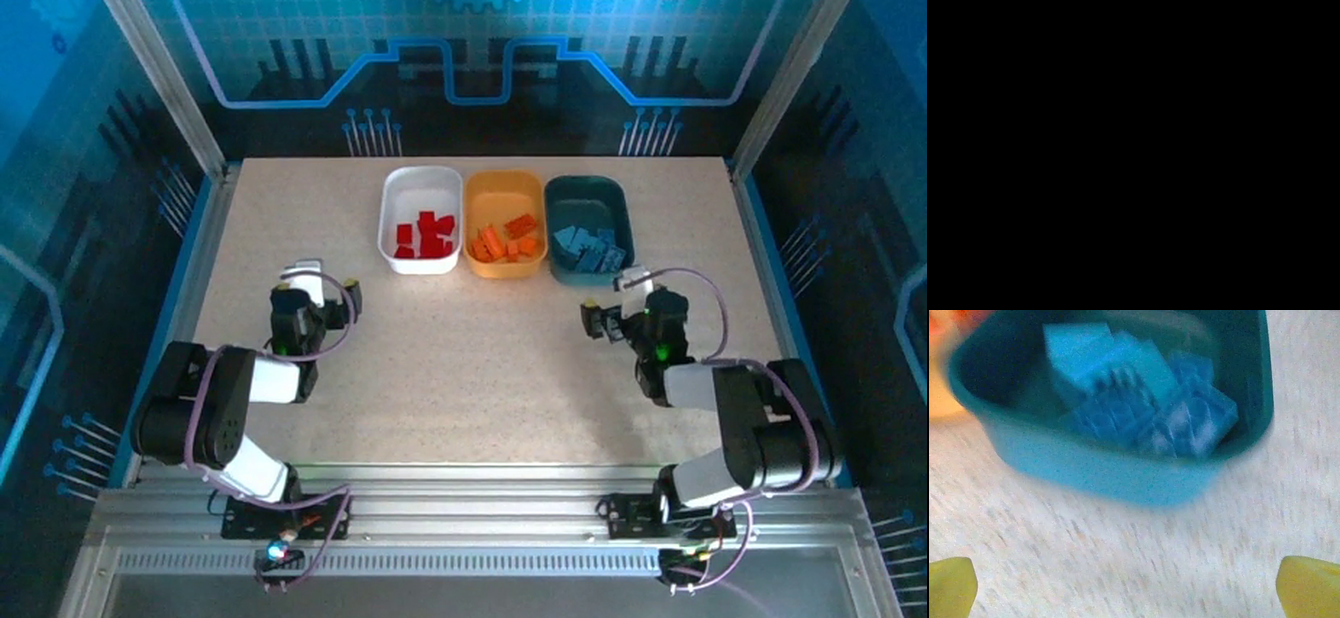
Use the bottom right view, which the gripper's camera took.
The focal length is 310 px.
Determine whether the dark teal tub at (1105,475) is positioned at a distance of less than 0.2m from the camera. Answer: yes
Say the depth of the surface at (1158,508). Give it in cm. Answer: 18.2cm
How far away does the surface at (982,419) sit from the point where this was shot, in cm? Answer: 12.9cm
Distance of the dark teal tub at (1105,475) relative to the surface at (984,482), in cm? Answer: 8.3cm
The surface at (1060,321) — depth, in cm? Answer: 26.1cm
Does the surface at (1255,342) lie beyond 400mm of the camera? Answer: no
